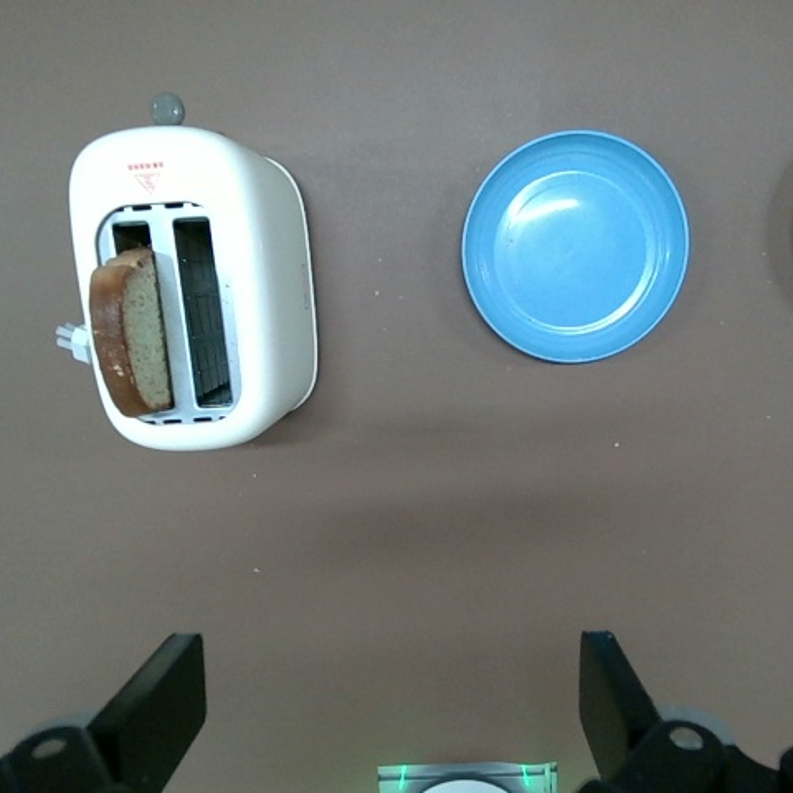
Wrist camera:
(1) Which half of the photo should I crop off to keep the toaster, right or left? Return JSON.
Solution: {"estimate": "right"}
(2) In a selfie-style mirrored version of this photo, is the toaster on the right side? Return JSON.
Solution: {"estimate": "yes"}
